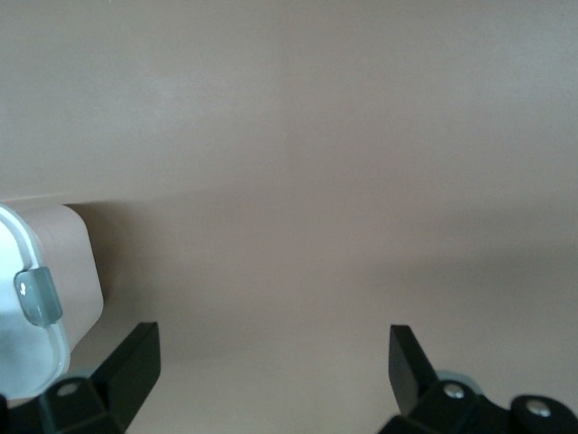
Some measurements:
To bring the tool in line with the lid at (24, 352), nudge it left.
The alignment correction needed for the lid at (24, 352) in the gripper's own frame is 30.7 cm to the left and 15.5 cm down.
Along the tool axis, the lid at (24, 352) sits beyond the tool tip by 26.7 cm.
